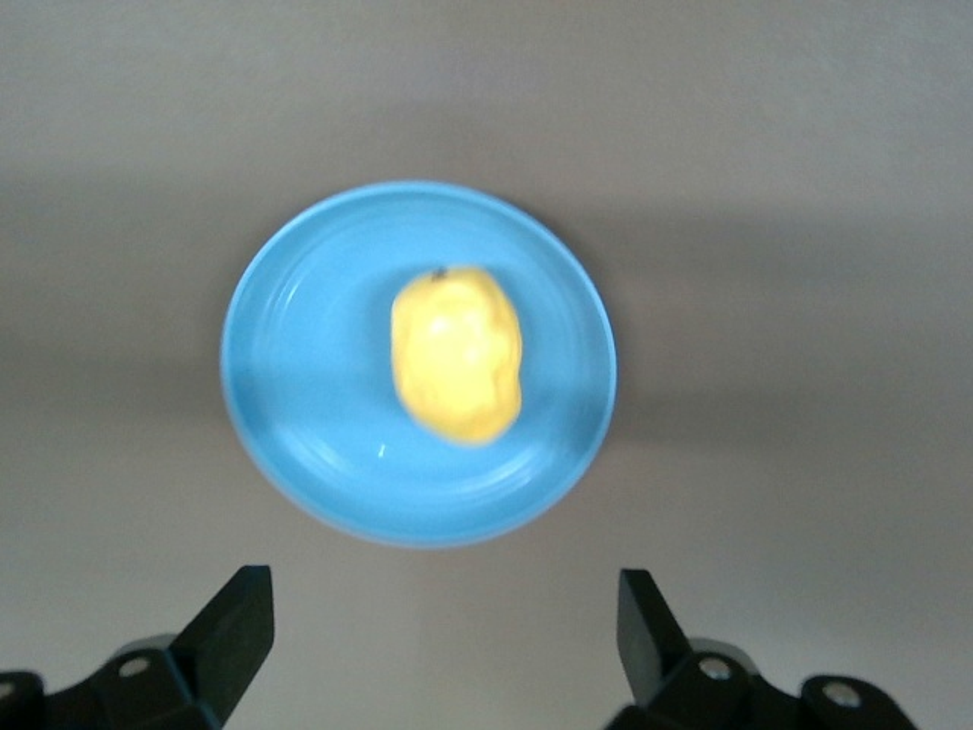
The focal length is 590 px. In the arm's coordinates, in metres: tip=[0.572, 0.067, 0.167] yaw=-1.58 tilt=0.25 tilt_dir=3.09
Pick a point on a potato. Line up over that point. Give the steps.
Potato: at (458, 355)
Spot straight below the gripper: (466, 404)
Offset right in the image ≈ -0.003 m
Offset up in the image ≈ 0.026 m
Image right, in the arm's axes = (cos(yaw), sin(yaw)) = (cos(-1.58), sin(-1.58)) = (-0.009, -1.000)
Image up, in the arm's axes = (-sin(yaw), cos(yaw)) = (1.000, -0.009)
Move = offset right · image right + offset up · image up = -0.003 · (-0.009, -1.000) + 0.026 · (1.000, -0.009) = (0.026, 0.003) m
Goal = tip + move = (0.572, 0.067) + (0.026, 0.003) = (0.598, 0.070) m
Distance to move = √(0.026² + 0.003²) = 0.026 m
Lined up before moving (within 0.02 m)? 0.026 ≥ 0.02, so no
